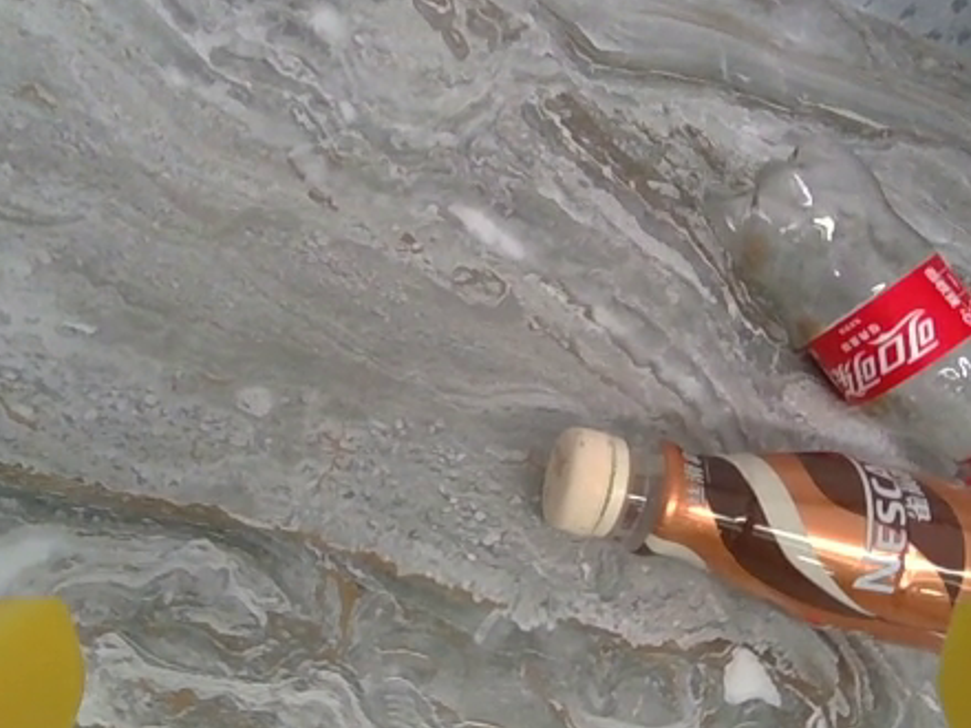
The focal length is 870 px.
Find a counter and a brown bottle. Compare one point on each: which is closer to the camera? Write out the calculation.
Counter: pixel (223, 234), depth ≈ 28.2 cm
Brown bottle: pixel (817, 546), depth ≈ 25.2 cm
Compare the depths: 25.2 < 28.2
Answer: brown bottle
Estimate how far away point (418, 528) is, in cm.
25.8
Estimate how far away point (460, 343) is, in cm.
29.8
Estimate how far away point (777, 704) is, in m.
0.276
